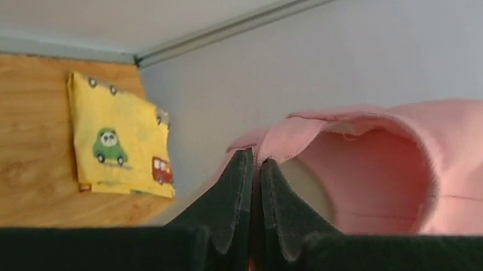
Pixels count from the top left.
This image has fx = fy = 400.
[request] Can you tell me the distance from the gripper's fingers to the pink cap at (x=457, y=170)? Give it in centimeters.
[reply] It's 8.7 centimeters.
